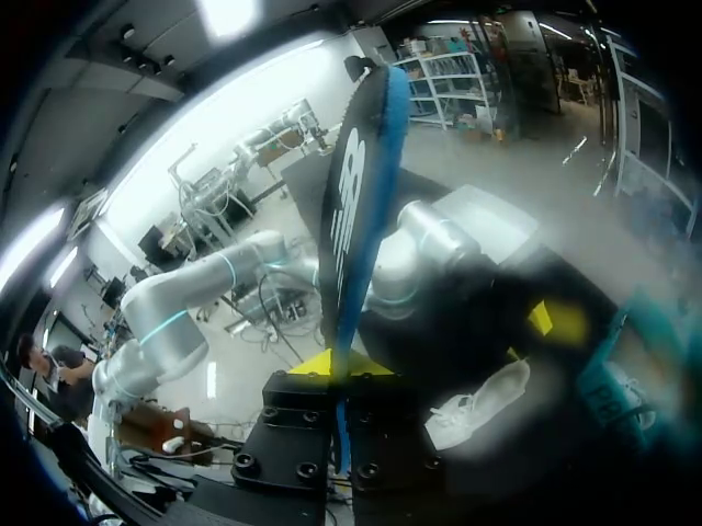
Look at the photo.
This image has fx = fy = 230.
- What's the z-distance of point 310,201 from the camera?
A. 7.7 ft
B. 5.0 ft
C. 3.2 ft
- B
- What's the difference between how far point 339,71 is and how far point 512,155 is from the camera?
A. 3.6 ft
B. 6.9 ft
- A
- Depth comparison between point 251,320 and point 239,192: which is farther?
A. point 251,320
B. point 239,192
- B
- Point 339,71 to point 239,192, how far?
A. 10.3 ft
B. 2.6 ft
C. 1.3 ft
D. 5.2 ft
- A
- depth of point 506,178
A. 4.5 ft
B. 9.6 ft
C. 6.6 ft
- C
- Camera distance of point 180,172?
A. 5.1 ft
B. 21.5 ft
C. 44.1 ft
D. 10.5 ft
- D
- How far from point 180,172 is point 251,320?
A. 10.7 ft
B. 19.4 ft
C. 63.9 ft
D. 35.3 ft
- A
